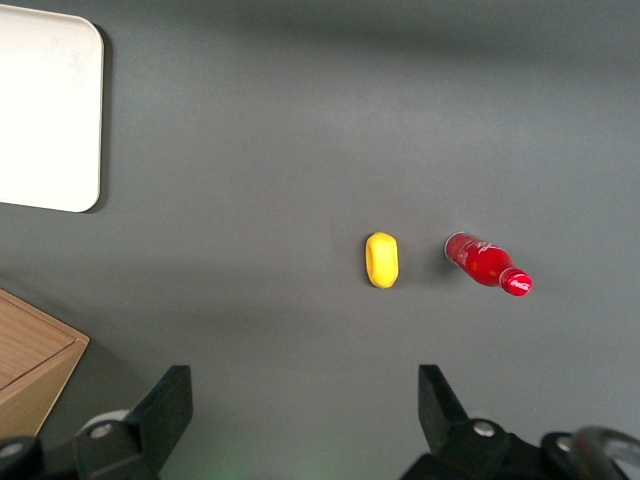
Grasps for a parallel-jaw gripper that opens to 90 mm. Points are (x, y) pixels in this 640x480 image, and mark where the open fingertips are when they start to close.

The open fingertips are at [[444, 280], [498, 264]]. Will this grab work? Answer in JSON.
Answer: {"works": false, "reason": "finger_hits_object"}

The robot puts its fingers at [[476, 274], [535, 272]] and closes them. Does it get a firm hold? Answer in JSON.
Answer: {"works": true}

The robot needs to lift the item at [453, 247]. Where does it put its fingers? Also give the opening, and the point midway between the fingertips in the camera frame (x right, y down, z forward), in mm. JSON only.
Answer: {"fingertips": [[492, 297], [513, 252]], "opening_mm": 56, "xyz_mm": [201, 39, 434]}

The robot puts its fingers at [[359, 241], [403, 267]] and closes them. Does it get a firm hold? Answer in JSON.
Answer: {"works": true}

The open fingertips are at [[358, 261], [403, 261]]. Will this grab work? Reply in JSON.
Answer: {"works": true}

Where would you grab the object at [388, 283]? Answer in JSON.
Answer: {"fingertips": [[359, 260], [402, 256]]}

